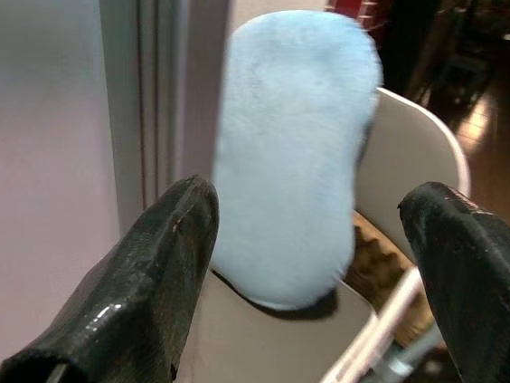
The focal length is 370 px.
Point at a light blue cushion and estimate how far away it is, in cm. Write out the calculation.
Location: (294, 144)
Endpoints: (275, 308), (310, 11)
Span in the image = sqrt((310 - 275)^2 + (308 - 11)^2) = 299 px
Physical span ≈ 41.3 cm
Distance = focal length * physical span / span in the image = 370 * 41.3 / 299 = 51.1 cm
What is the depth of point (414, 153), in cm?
48.2
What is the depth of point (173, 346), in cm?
7.0
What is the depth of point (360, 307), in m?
0.60
